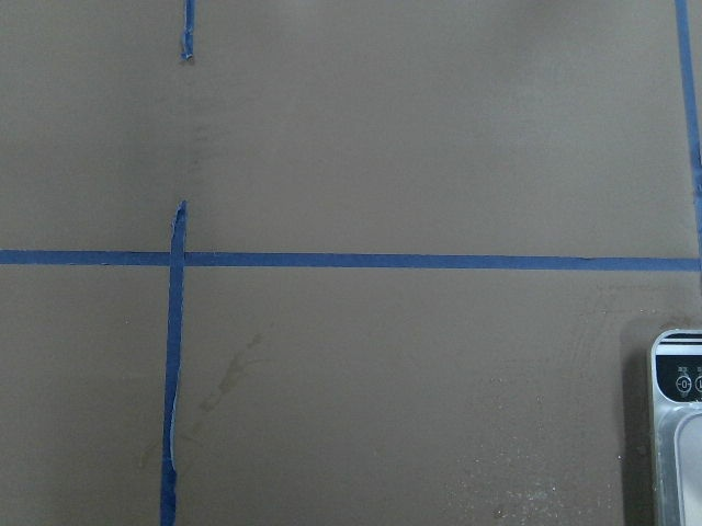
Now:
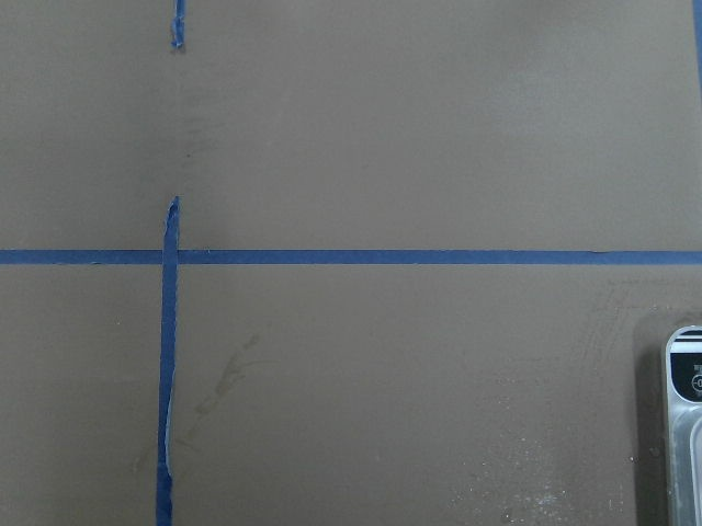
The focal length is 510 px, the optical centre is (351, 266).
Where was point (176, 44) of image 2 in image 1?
[185, 55]
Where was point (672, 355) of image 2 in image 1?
[658, 357]
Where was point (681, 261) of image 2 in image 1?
[666, 267]
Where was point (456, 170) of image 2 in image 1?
[452, 178]
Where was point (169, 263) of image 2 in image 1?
[176, 265]
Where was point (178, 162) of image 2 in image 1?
[185, 168]
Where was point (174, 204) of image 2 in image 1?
[182, 208]
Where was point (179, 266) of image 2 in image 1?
[185, 268]
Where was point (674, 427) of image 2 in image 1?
[659, 427]
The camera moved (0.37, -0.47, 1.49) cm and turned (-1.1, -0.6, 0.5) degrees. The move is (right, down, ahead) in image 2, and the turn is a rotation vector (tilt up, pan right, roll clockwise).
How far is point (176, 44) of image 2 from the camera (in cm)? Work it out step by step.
Match in image 1: (185, 55)
Lens distortion: small
With the camera's turn undone = (185, 55) rotated by (1.1, 0.6, -0.5) degrees = (188, 46)
Parallax in x = 188 - 176 = 12 px
Pixels from centre = 188 - 351 = -163 px
Depth = (focal length * move right - pixels from centre * move ahead) / parallax = (510 * 0.37 - (-163) * 1.49) / 12 = (188.7 - (-242.87)) / 12 = 431.57 / 12 = 36.0 cm
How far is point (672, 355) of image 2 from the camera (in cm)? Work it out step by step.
Match in image 1: (658, 357)
Lens distortion: small
With the camera's turn undone = (658, 357) rotated by (1.1, 0.6, -0.5) degrees = (665, 345)
Parallax in y = 345 - 355 = -10 px
Pixels from centre = 345 - 266 = 79 px
Depth = (focal length * move down - pixels from centre * move ahead) / parallax = (510 * (-0.47) - 79 * 1.49) / (-10) = (-239.7 - 117.71) / (-10) = -357.41 / (-10) = 35.7 cm
